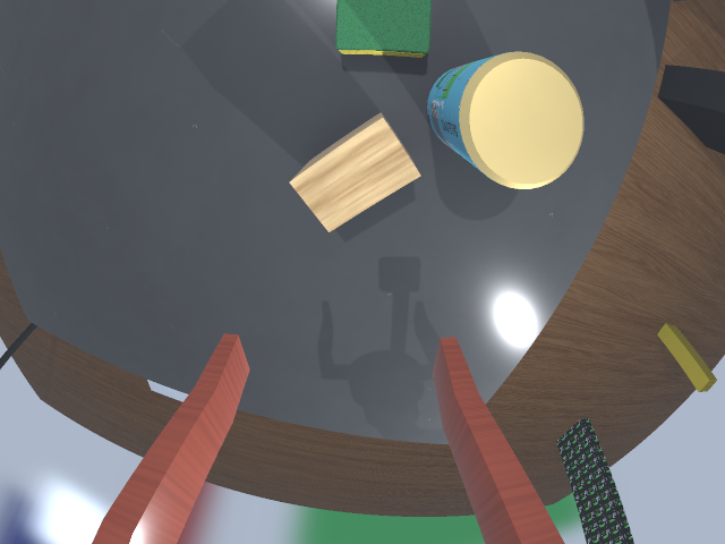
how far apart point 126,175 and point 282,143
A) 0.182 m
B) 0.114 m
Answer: A
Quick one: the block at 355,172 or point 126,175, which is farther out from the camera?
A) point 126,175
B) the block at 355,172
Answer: A
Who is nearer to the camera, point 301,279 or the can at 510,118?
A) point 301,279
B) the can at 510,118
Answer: B
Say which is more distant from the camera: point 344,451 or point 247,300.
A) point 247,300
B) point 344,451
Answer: B
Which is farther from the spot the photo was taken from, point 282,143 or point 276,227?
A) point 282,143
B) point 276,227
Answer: B
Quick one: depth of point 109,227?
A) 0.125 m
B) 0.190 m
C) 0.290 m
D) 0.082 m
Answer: C
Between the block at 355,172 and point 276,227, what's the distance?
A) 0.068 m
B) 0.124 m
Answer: B
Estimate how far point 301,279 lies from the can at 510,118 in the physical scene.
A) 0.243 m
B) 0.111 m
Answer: A
